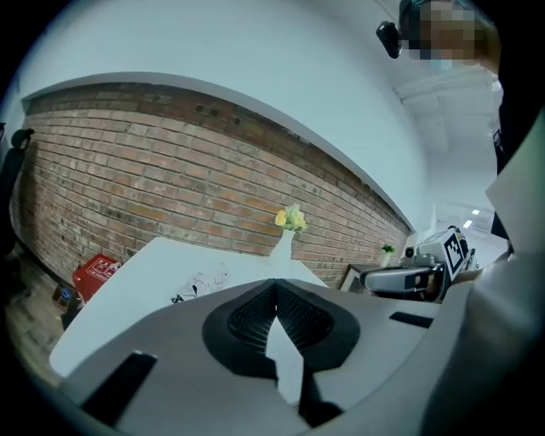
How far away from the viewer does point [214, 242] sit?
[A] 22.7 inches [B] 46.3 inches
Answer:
A
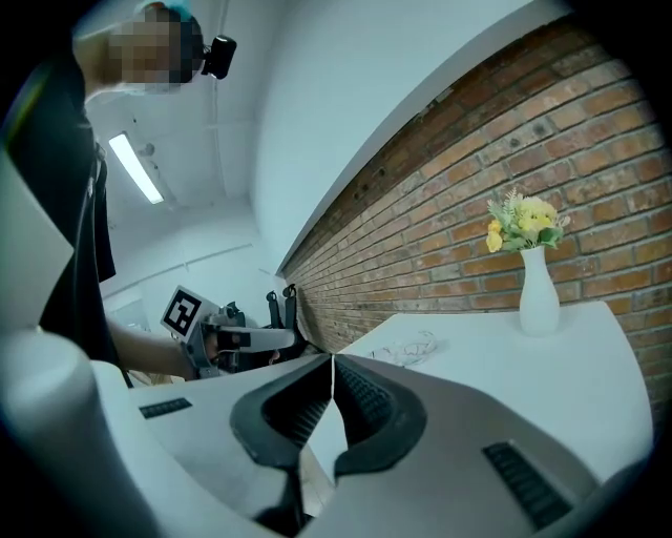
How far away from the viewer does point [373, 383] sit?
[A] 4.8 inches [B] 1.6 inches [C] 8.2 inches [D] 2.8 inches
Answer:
D
